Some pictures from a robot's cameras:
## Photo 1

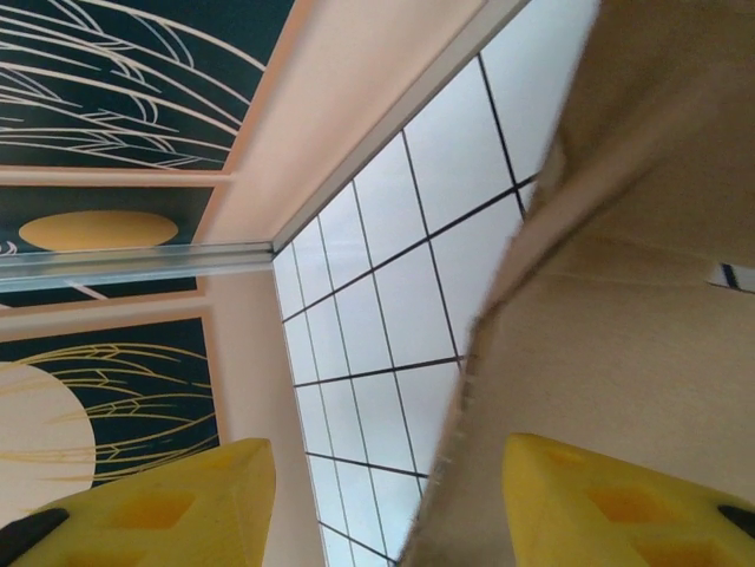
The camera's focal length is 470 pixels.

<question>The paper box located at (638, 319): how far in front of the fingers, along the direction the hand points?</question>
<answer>That'd be 118 mm.</answer>
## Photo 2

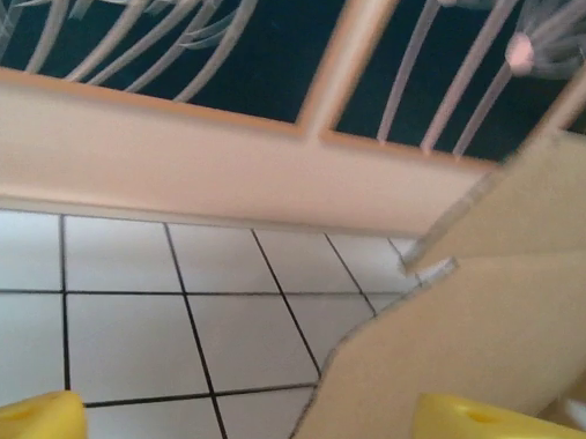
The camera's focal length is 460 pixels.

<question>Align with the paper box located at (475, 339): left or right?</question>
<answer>Right, as far as I can tell.</answer>
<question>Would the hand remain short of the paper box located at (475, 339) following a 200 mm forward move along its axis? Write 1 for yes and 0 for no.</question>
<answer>0</answer>
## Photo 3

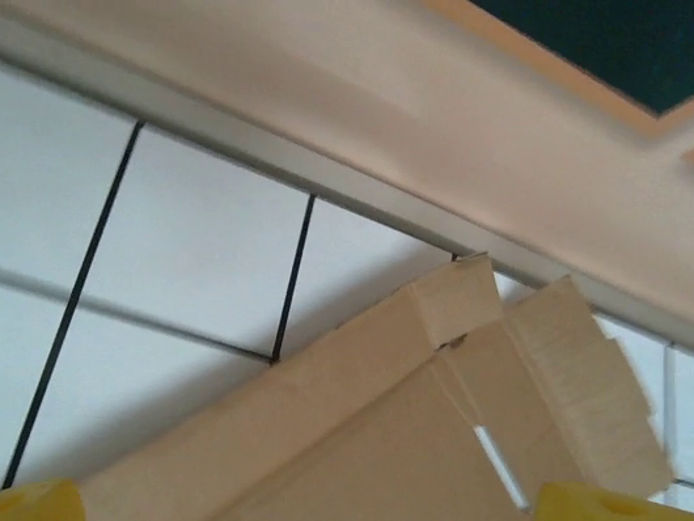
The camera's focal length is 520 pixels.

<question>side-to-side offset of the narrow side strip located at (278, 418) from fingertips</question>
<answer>My estimate is 13 mm to the left.</answer>
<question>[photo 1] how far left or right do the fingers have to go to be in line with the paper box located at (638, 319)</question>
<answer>Estimate: 118 mm to the right.</answer>
